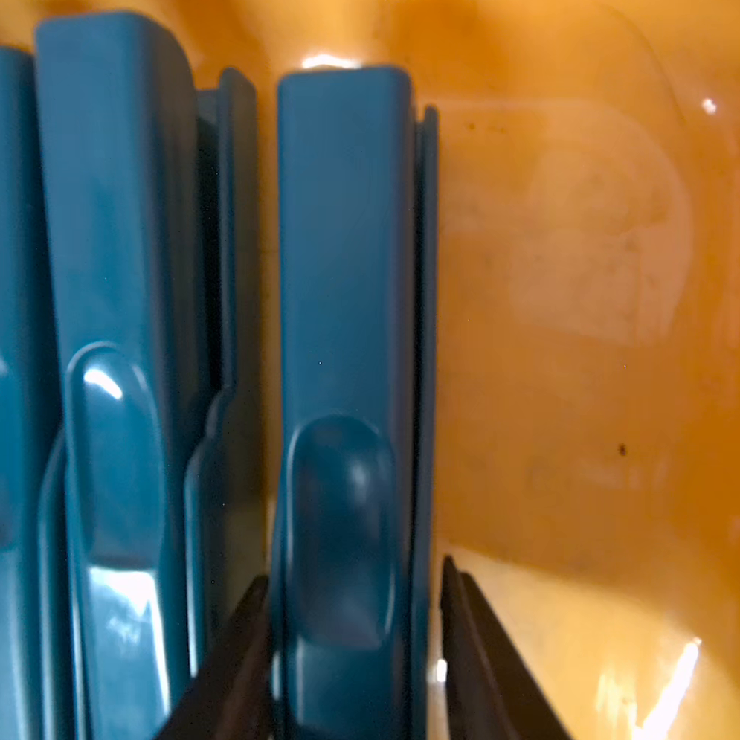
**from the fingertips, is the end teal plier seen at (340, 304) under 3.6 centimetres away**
Nope

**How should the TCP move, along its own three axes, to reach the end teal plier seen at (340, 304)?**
0.6 centimetres left, then 5.4 centimetres up, then 0.8 centimetres forward

